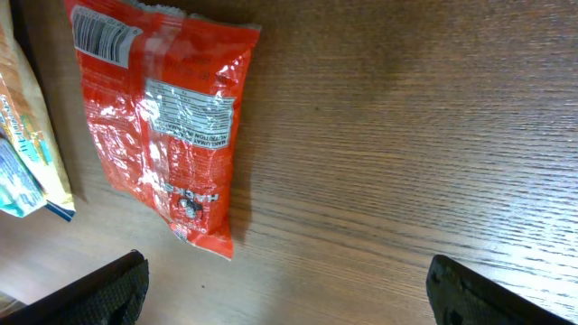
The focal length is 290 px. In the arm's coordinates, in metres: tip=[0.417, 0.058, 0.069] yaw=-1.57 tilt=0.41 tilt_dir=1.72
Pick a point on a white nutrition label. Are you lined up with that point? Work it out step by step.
White nutrition label: pixel (191, 113)
Spot straight below the gripper: (344, 166)
Error right in the image ≈ -0.070 m
Error up in the image ≈ 0.029 m
Image right, in the arm's axes = (cos(yaw), sin(yaw)) = (cos(-1.57), sin(-1.57)) = (0.001, -1.000)
Image up, in the arm's axes = (-sin(yaw), cos(yaw)) = (1.000, 0.001)
Move = error right · image right + error up · image up = -0.070 · (0.001, -1.000) + 0.029 · (1.000, 0.001) = (0.029, 0.070) m
New position = tip + move = (0.417, 0.058) + (0.029, 0.070) = (0.446, 0.128) m
Distance to move = √(0.029² + 0.070²) = 0.076 m
Lined up (within 0.02 m)? 0.076 ≥ 0.02, so no
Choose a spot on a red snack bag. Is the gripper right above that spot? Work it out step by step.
Red snack bag: pixel (163, 59)
Spot straight below the gripper: (344, 166)
Error right in the image ≈ -0.081 m
Error up in the image ≈ 0.054 m
Image right, in the arm's axes = (cos(yaw), sin(yaw)) = (cos(-1.57), sin(-1.57)) = (0.001, -1.000)
Image up, in the arm's axes = (-sin(yaw), cos(yaw)) = (1.000, 0.001)
Move = error right · image right + error up · image up = -0.081 · (0.001, -1.000) + 0.054 · (1.000, 0.001) = (0.054, 0.081) m
New position = tip + move = (0.417, 0.058) + (0.054, 0.081) = (0.471, 0.139) m
Distance to move = √(0.054² + 0.081²) = 0.097 m
Lined up (within 0.02 m)? 0.097 ≥ 0.02, so no
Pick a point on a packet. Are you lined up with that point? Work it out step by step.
Packet: pixel (24, 120)
Spot straight below the gripper: (344, 166)
Error right in the image ≈ -0.247 m
Error up in the image ≈ -0.004 m
Image right, in the arm's axes = (cos(yaw), sin(yaw)) = (cos(-1.57), sin(-1.57)) = (0.001, -1.000)
Image up, in the arm's axes = (-sin(yaw), cos(yaw)) = (1.000, 0.001)
Move = error right · image right + error up · image up = -0.247 · (0.001, -1.000) + (-0.004) · (1.000, 0.001) = (-0.004, 0.247) m
New position = tip + move = (0.417, 0.058) + (-0.004, 0.247) = (0.413, 0.305) m
Distance to move = √((-0.004)² + 0.247²) = 0.247 m
Lined up (within 0.02 m)? 0.247 ≥ 0.02, so no
